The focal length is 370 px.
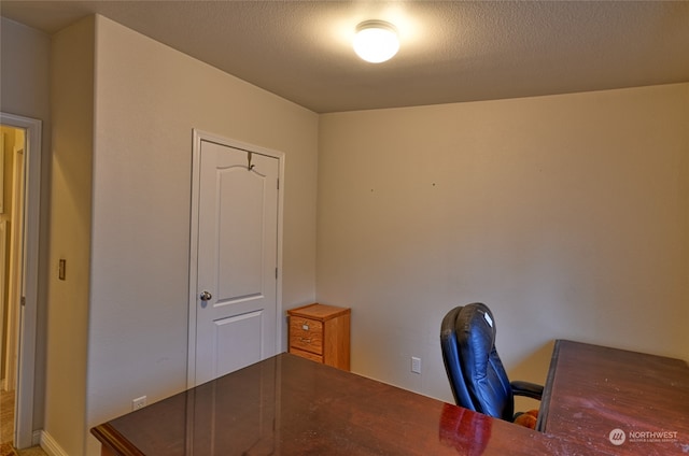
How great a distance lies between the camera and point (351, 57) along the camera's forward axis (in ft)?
7.20

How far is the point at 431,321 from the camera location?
2.97 m

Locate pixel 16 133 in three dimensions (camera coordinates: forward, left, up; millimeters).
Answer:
(2547, 2246, 645)

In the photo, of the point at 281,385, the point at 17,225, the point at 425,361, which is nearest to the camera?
the point at 281,385

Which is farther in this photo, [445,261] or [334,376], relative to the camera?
[445,261]

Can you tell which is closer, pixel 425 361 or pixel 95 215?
pixel 95 215

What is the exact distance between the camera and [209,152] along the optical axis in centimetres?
245

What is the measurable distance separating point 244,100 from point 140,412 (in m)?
2.14

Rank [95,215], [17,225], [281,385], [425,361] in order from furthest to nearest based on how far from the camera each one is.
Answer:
1. [425,361]
2. [17,225]
3. [95,215]
4. [281,385]

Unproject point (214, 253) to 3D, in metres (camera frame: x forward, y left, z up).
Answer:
(2.51, 0.88, -0.17)

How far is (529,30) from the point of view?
1828mm

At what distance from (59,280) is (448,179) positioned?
2.64 metres

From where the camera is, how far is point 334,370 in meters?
1.57

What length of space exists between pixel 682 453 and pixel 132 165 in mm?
2663

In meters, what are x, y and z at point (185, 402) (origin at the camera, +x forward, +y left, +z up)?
(1.26, 0.54, -0.59)

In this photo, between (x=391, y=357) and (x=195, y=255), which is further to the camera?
(x=391, y=357)

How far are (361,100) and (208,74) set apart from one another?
1173 mm

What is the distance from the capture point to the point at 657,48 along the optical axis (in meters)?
1.94

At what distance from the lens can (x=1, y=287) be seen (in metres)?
2.80

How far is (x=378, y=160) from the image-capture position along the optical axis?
10.5ft

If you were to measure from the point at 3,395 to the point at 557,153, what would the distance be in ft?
14.5

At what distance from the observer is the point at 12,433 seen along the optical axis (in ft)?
7.56

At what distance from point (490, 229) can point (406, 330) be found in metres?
1.06
